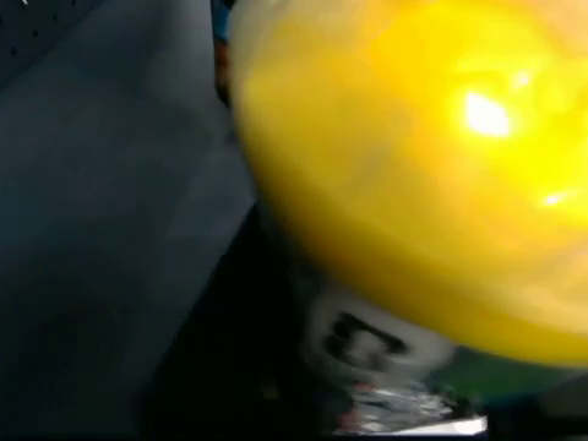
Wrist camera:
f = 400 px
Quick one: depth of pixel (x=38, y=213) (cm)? roughly 25.5 centimeters
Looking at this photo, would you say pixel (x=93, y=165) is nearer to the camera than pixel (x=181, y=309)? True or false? false
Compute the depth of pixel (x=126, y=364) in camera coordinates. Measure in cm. roughly 21.5 centimeters
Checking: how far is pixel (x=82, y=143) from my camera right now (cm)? roughly 28.7 centimeters
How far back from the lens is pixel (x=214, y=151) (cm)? roughly 29.5 centimeters
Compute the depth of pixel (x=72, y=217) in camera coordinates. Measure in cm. roughly 25.6 centimeters
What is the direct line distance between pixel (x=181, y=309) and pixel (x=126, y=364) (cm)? roughly 3.8 centimeters
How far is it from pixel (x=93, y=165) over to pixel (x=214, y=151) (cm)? roughly 7.8 centimeters
